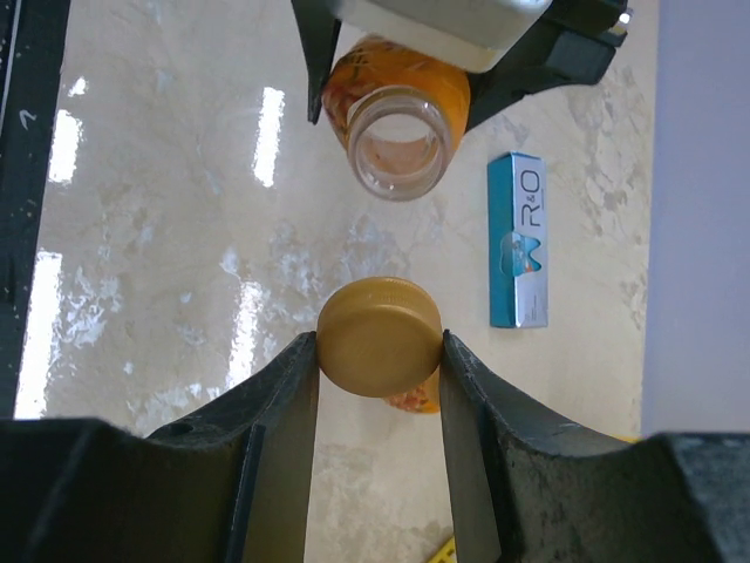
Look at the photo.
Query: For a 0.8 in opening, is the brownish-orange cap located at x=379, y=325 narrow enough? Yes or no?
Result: no
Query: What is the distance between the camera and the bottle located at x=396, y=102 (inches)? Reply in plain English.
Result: I'd say 6.5 in.
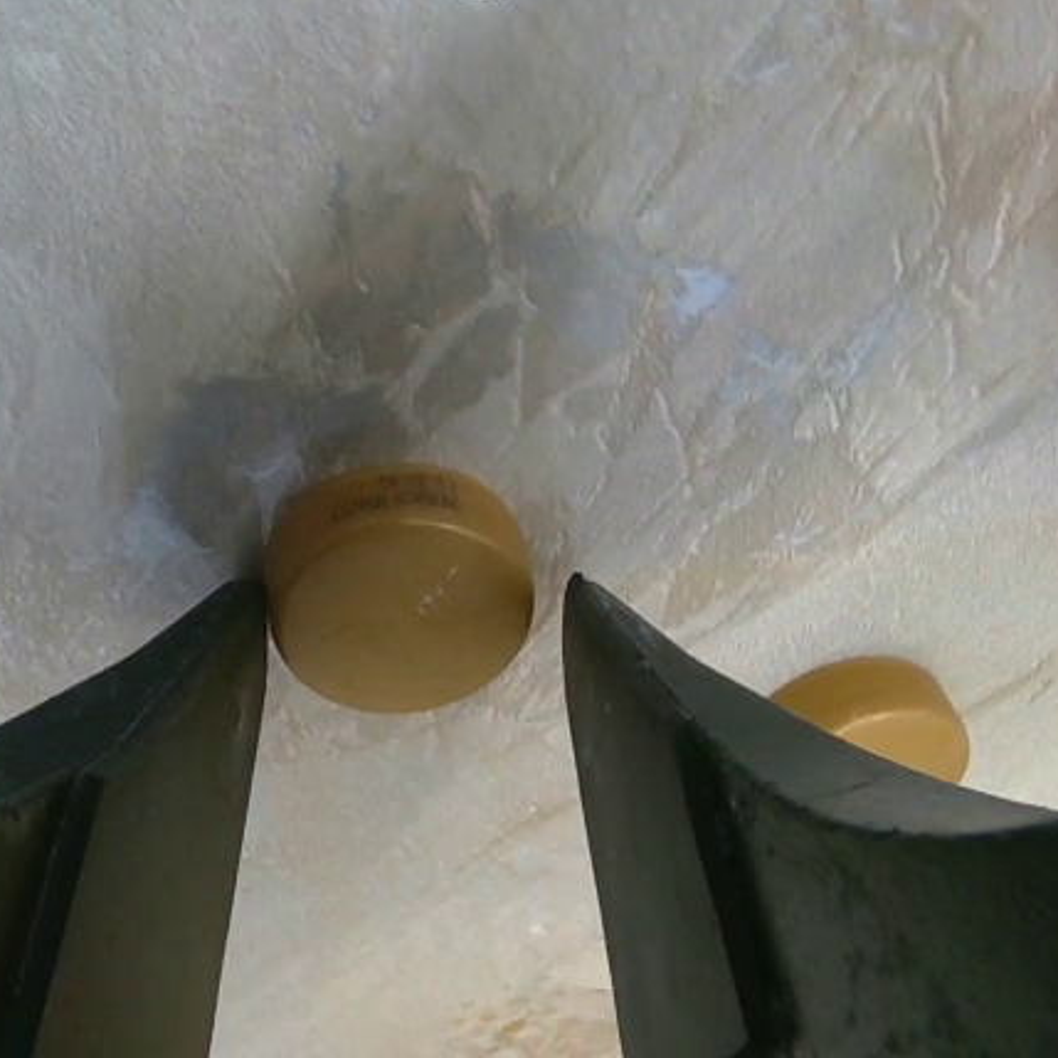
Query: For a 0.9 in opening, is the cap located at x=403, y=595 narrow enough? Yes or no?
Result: no
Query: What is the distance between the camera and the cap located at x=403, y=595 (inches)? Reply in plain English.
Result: I'd say 5.4 in.
